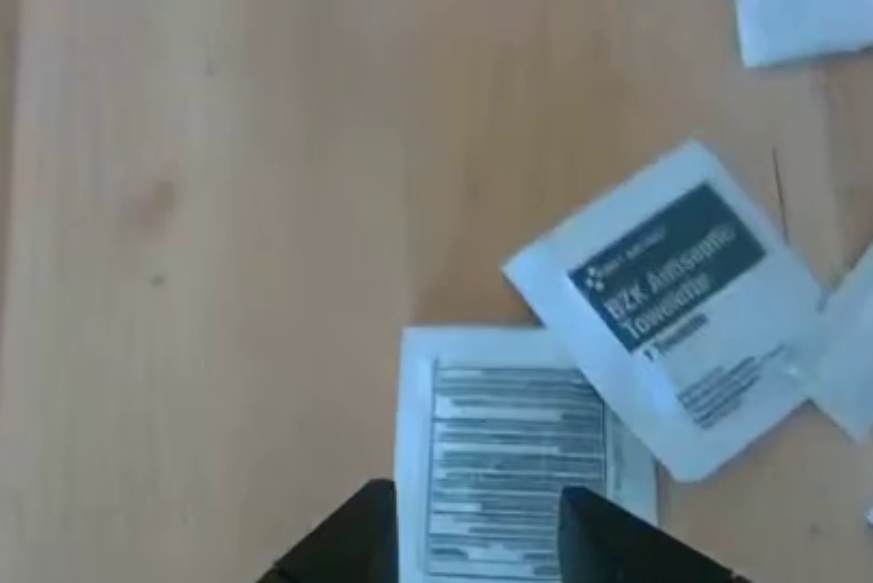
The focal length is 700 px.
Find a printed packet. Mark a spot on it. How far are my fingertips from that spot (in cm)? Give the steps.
Where the fingertips would meet: at (487, 514), depth ≈ 11.0 cm
Printed packet: at (514, 473), depth ≈ 13.6 cm
Forward = object depth - fingertip depth = 13.6 - 11.0 = 2.6 cm
Right of the fingertips ≈ 0.8 cm
Down from the fingertips ≈ -0.3 cm
Total distance = √(forward² + right² + down²) = √(2.6² + 0.8² + (-0.3)²) = 2.7 cm
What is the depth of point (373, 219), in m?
0.15
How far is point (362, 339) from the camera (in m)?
0.14
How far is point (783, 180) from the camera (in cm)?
14.5
